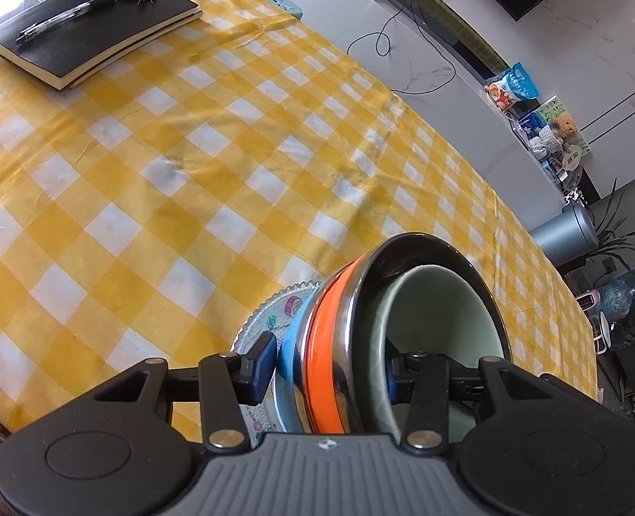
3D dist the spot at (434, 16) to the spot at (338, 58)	1347mm.
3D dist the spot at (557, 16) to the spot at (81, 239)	1911mm.
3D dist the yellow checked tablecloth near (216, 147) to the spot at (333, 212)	118mm.
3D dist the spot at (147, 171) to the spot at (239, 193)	75mm.
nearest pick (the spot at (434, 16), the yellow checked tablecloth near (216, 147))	The yellow checked tablecloth near (216, 147).
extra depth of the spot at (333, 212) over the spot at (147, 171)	82mm.
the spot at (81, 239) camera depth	176mm.
